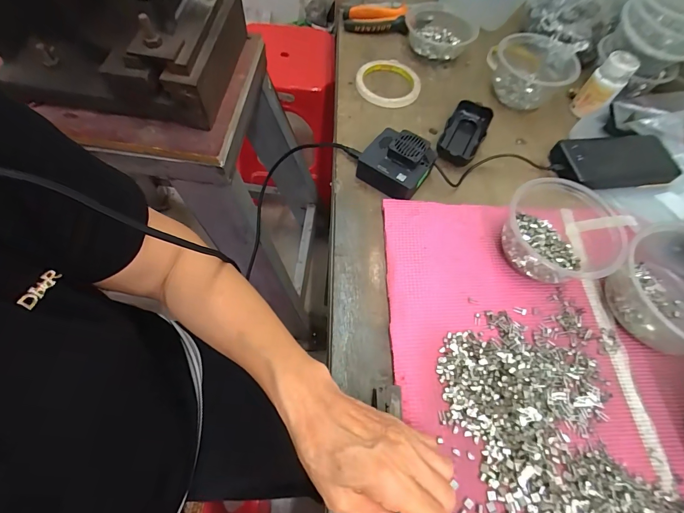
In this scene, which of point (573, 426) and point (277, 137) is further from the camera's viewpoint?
point (277, 137)

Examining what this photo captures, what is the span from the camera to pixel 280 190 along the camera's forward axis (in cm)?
104.7

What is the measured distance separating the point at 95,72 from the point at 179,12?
144 millimetres

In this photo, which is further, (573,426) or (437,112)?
(437,112)

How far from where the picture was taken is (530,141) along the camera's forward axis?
506mm

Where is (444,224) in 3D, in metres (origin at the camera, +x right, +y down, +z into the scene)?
(0.121, -0.037, 0.407)

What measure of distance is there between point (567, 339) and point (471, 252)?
12.9 cm

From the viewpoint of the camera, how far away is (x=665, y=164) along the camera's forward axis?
0.464 meters

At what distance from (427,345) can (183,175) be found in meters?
0.438

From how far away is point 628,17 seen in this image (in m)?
0.473

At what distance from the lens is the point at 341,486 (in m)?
0.232

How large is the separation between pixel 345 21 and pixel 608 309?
1.827ft

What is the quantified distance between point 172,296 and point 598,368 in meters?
0.417

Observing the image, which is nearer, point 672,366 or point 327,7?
point 672,366

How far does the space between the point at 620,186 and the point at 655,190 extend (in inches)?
1.87

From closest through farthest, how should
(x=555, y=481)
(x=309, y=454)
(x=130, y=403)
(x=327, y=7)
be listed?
(x=309, y=454)
(x=555, y=481)
(x=130, y=403)
(x=327, y=7)

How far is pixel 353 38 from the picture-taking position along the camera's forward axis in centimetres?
57.0

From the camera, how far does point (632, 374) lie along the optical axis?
13.49 inches

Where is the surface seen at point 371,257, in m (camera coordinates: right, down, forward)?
(0.033, 0.001, 0.393)

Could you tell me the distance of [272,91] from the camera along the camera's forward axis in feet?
2.338

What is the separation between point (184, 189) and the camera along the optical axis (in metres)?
0.565

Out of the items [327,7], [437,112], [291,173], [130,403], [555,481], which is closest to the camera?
[555,481]

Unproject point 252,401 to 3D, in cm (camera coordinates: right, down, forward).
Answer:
(-11.2, 18.2, 43.5)
